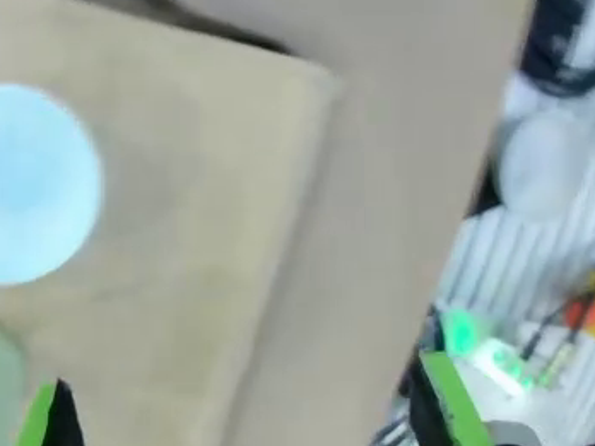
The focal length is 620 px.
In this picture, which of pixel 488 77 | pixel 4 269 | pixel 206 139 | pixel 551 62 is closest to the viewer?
pixel 4 269

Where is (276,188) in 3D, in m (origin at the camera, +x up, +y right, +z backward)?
(0.022, -0.014, -0.407)

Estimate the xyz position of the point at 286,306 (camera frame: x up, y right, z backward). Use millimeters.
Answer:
(-62, -7, -451)

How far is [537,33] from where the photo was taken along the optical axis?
59.3 cm

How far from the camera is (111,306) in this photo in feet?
1.327

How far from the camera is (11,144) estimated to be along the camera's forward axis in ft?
1.041

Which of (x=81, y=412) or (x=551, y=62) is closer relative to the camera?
(x=81, y=412)

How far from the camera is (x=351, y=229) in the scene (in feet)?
1.468

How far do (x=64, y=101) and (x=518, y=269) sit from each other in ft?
1.795

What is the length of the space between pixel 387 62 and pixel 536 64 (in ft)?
0.902

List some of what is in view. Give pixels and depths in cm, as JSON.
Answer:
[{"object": "bowl", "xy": [2, 185], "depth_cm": 32.5}, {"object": "mat", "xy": [200, 170], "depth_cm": 39.1}]

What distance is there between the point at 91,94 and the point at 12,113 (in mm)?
61

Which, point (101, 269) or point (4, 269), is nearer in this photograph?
point (4, 269)

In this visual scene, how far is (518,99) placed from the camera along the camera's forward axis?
2.026ft

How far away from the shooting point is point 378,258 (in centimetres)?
46.1

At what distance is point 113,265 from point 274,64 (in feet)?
0.555

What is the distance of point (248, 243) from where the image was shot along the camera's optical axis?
1.361 feet

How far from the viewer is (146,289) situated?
407 millimetres
